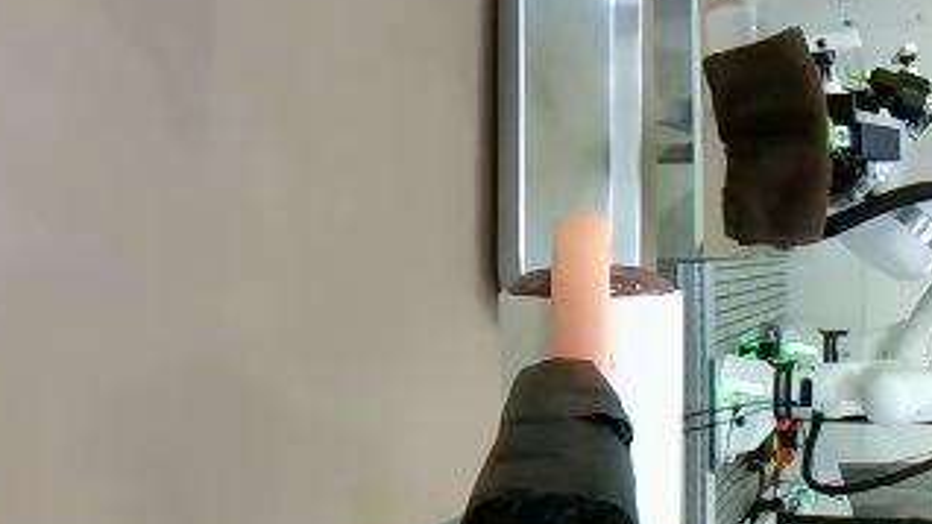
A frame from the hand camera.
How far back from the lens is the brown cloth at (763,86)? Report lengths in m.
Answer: 0.732
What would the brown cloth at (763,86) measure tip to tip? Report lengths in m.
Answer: 0.150
